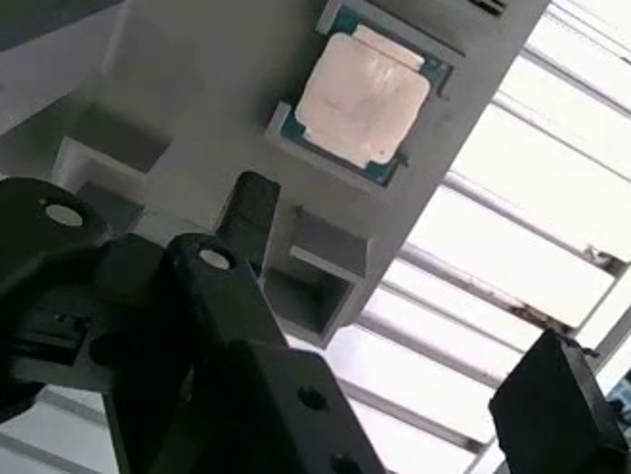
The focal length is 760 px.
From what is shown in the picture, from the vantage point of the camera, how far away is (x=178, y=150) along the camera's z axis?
32.7cm

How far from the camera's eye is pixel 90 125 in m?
0.312

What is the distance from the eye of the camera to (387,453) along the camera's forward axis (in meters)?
0.390

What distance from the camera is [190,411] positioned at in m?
0.094

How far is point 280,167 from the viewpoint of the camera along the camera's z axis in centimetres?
32.7

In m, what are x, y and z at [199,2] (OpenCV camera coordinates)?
(-0.044, -0.089, 0.304)

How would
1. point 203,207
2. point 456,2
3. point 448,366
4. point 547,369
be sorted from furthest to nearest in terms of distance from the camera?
point 448,366
point 203,207
point 456,2
point 547,369

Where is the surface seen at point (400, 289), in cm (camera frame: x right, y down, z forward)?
(4.0, 2.5, 35.4)

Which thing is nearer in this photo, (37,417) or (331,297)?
(331,297)

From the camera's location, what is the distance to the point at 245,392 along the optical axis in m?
0.082

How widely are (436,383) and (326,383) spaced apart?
29.6 cm

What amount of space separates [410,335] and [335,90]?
0.128 m

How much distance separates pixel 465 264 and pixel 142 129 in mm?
153

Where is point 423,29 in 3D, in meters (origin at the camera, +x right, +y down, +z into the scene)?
(0.042, -0.079, 0.300)

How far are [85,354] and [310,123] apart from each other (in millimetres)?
214

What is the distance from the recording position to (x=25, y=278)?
0.296 feet

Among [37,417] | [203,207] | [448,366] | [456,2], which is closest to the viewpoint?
[456,2]

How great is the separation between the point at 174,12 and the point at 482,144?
0.135 metres

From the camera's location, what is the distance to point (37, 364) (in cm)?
9.6

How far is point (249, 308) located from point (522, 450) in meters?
0.063

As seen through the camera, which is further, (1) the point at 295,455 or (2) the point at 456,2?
(2) the point at 456,2

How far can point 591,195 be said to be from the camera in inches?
12.96
